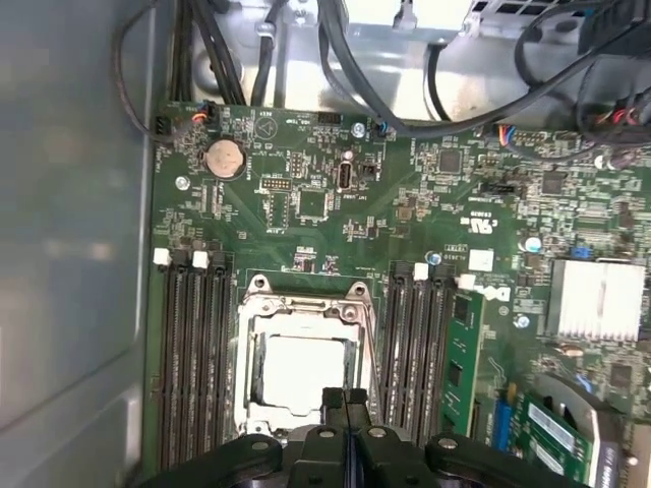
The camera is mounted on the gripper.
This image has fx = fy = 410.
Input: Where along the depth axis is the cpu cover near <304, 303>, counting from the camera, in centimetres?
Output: About 22.1 centimetres
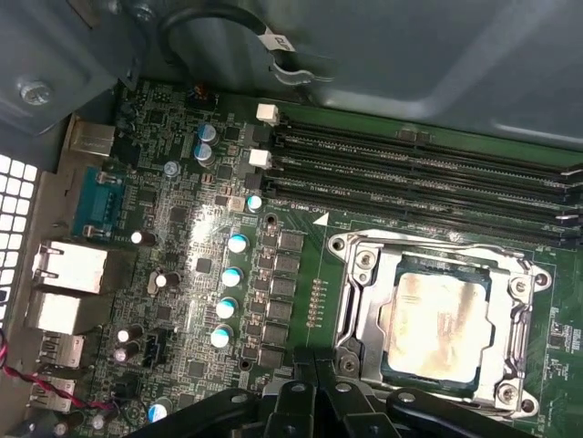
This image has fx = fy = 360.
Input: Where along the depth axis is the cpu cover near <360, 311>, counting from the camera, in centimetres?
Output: About 15.8 centimetres
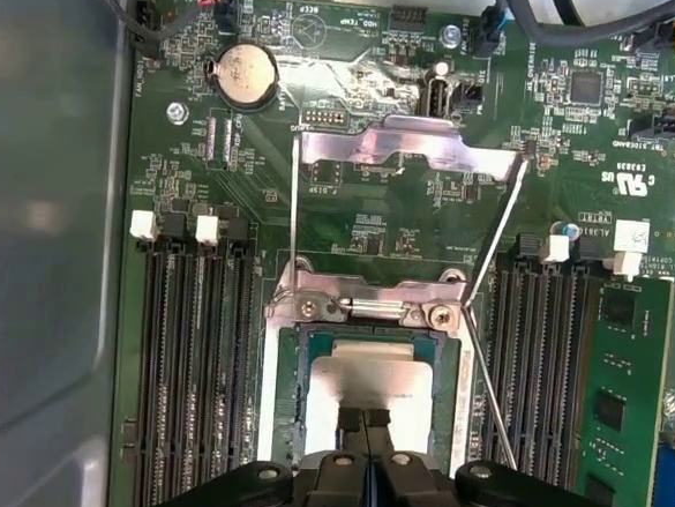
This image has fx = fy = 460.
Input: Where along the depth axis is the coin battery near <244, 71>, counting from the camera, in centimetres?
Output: About 15.5 centimetres
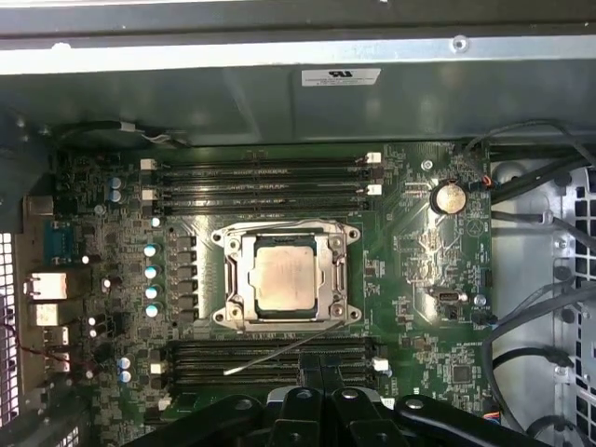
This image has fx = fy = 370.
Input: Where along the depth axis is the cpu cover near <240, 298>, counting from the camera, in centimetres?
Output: About 25.5 centimetres
